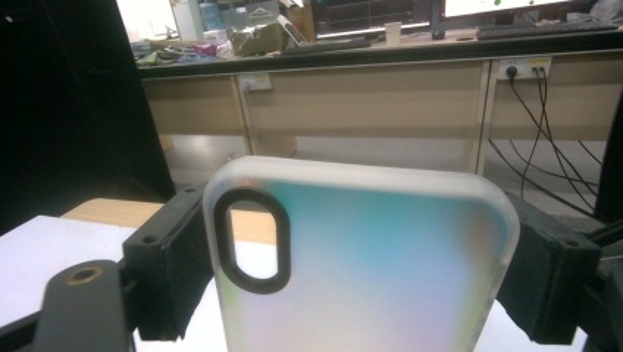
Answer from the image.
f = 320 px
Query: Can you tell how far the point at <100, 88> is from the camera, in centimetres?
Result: 130.0
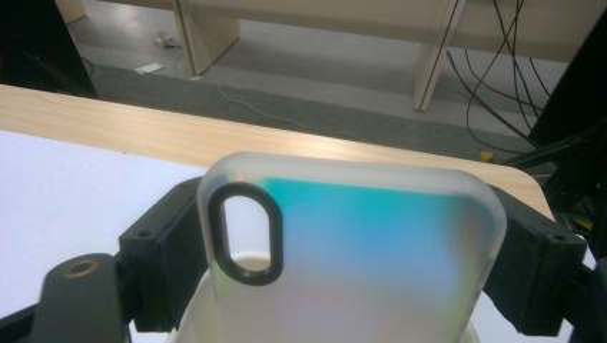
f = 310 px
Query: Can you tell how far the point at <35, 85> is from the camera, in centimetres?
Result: 120.7
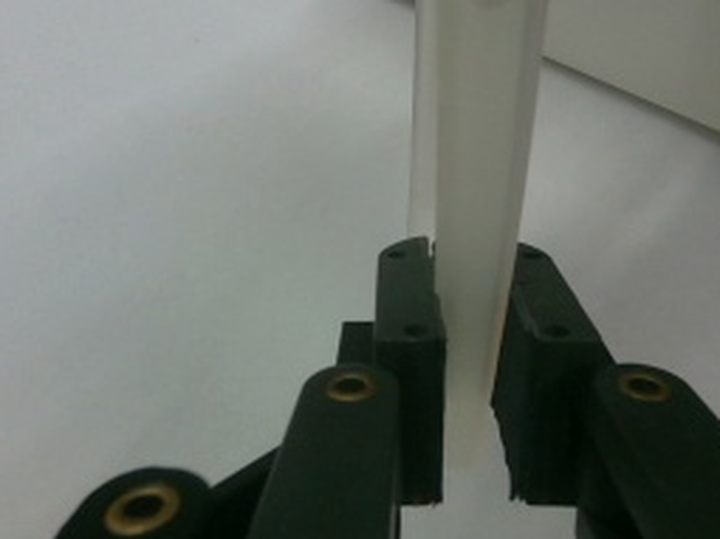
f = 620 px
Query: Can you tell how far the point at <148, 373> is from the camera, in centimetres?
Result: 19.2
